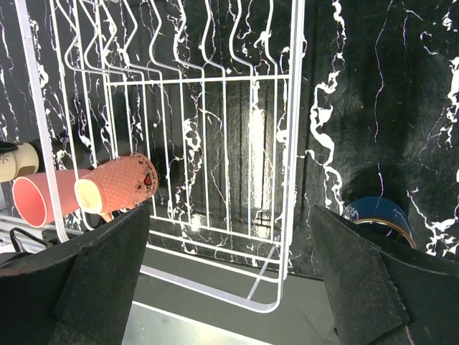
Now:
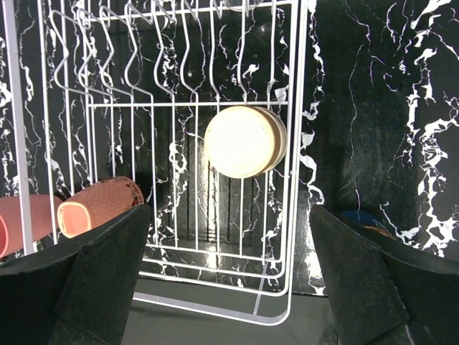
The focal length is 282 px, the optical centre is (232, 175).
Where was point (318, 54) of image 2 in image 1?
[339, 14]
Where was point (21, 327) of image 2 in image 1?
on the gripper
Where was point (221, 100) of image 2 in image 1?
[229, 74]
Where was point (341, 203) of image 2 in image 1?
[360, 188]
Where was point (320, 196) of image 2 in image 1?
[338, 179]
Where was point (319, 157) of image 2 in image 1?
[337, 136]
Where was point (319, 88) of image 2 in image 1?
[339, 55]
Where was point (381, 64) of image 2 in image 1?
[419, 20]
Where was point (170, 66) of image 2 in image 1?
[181, 39]
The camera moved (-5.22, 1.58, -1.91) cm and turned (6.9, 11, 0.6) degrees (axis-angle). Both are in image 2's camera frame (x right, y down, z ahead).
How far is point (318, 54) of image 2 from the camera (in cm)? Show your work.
In image 1: (339, 14)
Lens distortion: small
Without the rotation = (339, 14) rotated by (-6.9, -11, -0.6) degrees = (275, 62)
Disparity in x = 275 - 318 = -43 px
Pixels from centre = 275 - 232 = 43 px
Depth = (focal length * move right - pixels from centre * move ahead) / disparity = (282 * (-5.22) - 43 * (-1.91)) / (-43) = (-1472.04 - (-82.13)) / (-43) = -1389.91 / (-43) = 32.3 cm
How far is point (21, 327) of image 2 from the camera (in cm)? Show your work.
In image 1: it moves with the camera, so can't triangulate
Depth ~ 6.3 cm
